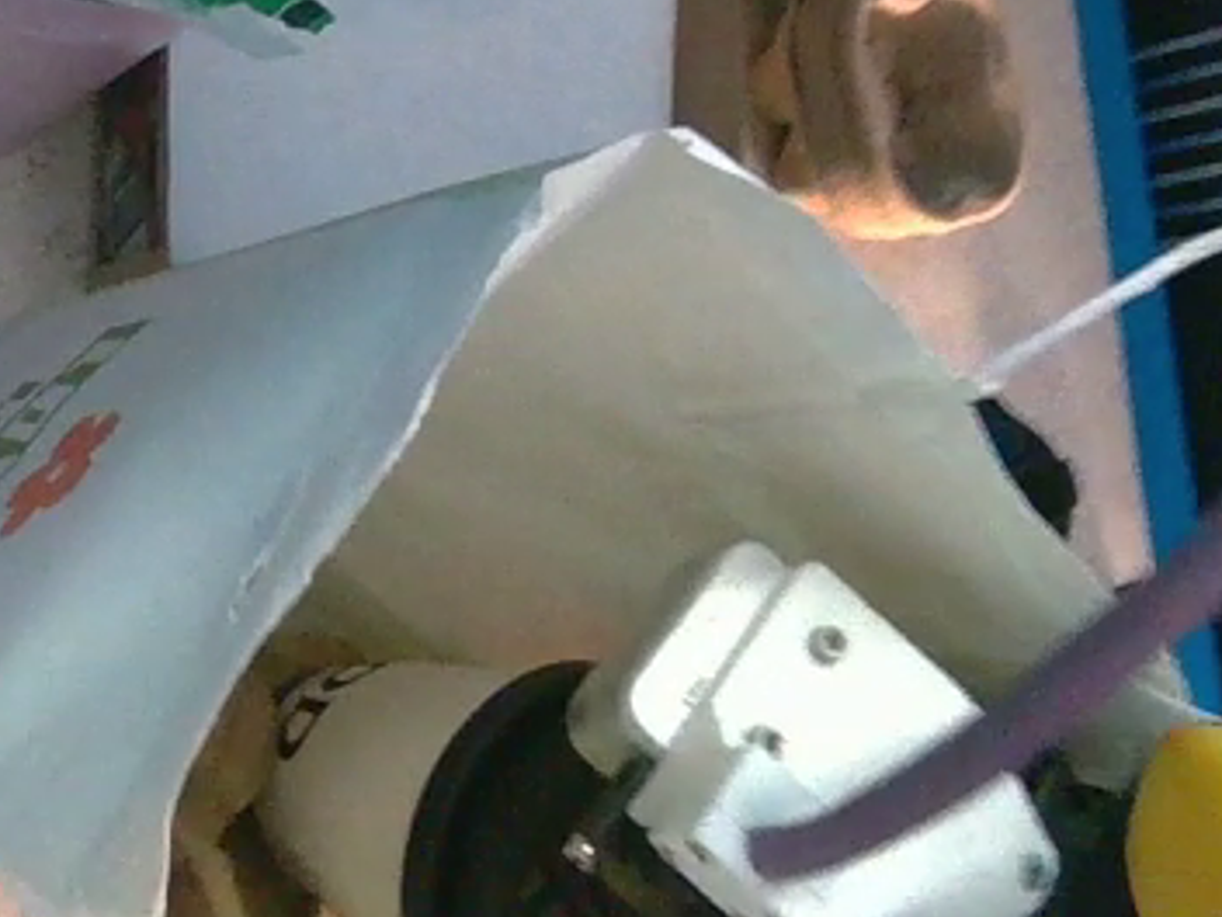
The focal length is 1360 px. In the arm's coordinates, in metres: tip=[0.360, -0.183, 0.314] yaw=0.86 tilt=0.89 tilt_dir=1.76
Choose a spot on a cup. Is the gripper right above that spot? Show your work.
Cup: pixel (373, 769)
Spot straight below the gripper: (43, 681)
Offset right in the image: about 0.114 m
Offset up in the image: about -0.034 m
Image right, in the arm's axes = (cos(yaw), sin(yaw)) = (cos(0.86), sin(0.86)) = (0.652, 0.758)
Image up, in the arm's axes = (-sin(yaw), cos(yaw)) = (-0.758, 0.652)
Move = offset right * image right + offset up * image up = 0.114 * (0.652, 0.758) + (-0.034) * (-0.758, 0.652) = (0.100, 0.064) m
Goal = tip + move = (0.360, -0.183) + (0.100, 0.064) = (0.460, -0.119) m
Distance to move = sqrt(0.100^2 + 0.064^2) = 0.119 m
Lined up (within 0.02 m)? 0.119 >= 0.02, so no
